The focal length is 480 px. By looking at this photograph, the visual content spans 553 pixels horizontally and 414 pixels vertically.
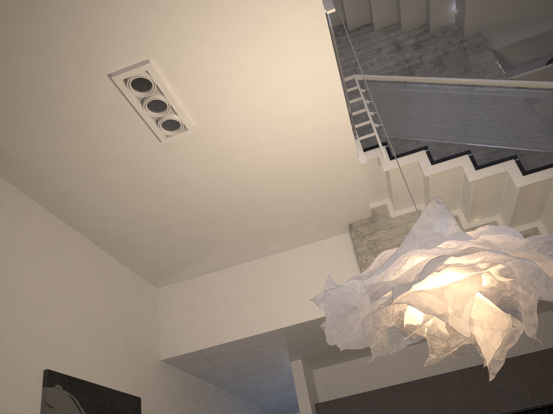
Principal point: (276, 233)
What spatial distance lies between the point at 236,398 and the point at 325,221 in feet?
11.1

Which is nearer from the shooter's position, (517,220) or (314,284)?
(517,220)

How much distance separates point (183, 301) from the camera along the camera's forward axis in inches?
205

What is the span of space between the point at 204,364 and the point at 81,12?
12.7 feet

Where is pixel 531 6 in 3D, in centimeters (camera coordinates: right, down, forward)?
(283, -252, 531)

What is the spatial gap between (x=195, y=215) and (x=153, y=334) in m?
1.50

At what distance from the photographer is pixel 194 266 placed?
5.07m

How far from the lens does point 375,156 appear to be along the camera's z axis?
4.12 meters

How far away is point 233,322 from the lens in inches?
193

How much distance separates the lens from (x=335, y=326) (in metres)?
1.87

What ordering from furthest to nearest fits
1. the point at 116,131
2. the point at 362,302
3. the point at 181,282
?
the point at 181,282 → the point at 116,131 → the point at 362,302

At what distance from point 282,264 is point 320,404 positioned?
1938mm

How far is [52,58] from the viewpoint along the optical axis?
2.70 meters

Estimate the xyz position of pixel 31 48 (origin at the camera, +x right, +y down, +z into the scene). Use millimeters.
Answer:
(-1349, -1015, 2627)

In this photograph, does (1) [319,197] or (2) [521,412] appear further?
(2) [521,412]

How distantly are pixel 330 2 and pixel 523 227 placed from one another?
276cm

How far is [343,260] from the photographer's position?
4878 mm

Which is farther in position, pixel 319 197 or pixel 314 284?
pixel 314 284

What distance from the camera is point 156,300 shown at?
5.26 meters

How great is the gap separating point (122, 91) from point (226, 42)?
0.71m

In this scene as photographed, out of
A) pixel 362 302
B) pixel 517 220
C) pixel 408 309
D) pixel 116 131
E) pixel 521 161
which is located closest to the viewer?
pixel 362 302

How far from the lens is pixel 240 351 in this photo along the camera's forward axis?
515 cm

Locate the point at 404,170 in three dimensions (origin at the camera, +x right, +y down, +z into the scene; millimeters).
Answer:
(1111, -546, 4160)
